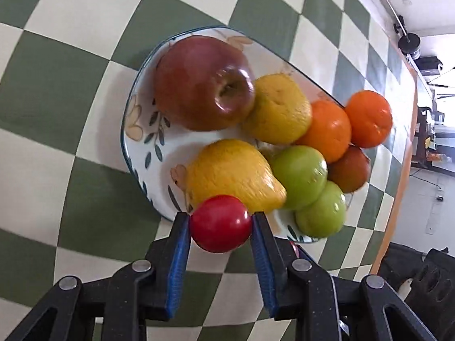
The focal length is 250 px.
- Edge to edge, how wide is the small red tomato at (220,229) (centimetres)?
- 3.0 centimetres.
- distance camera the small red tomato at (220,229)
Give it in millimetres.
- 111 millimetres.
